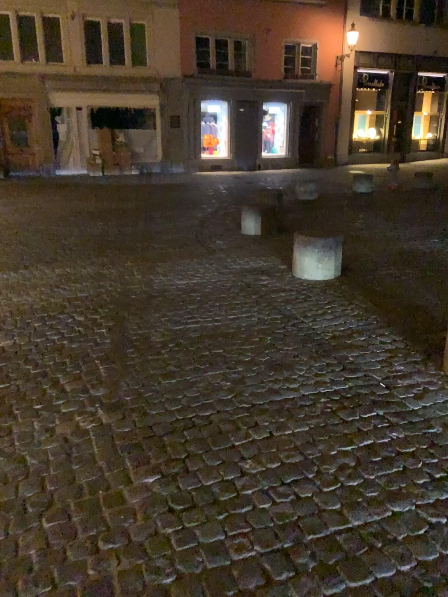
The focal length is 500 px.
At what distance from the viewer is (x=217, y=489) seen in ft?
6.51

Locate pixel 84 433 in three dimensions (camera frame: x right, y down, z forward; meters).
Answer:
(-0.66, 0.67, 2.35)

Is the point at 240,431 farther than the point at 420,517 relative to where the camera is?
Yes

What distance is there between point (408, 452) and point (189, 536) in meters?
1.08

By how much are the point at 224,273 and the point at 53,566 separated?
11.7 ft

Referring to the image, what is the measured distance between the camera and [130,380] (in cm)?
285

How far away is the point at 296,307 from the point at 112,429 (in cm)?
208

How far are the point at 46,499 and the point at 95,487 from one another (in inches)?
7.4

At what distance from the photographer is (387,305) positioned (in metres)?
4.06

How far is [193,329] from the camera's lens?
3594mm

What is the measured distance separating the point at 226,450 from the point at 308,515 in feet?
1.64

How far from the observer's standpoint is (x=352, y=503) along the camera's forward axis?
6.29 ft

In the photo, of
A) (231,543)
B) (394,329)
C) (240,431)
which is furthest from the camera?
(394,329)

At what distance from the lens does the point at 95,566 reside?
1.64 meters

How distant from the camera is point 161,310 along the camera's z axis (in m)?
3.95

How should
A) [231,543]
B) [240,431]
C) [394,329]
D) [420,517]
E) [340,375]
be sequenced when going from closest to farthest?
[231,543] → [420,517] → [240,431] → [340,375] → [394,329]

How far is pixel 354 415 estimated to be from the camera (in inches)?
100.0

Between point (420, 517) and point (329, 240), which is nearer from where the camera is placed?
point (420, 517)

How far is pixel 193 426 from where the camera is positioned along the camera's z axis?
2.41m

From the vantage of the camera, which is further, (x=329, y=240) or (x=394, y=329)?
(x=329, y=240)

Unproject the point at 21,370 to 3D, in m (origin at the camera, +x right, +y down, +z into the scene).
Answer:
(-1.22, 0.48, 2.99)

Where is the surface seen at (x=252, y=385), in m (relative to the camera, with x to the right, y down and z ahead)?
(0.16, 0.53, 2.82)

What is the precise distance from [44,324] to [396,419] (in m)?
2.54
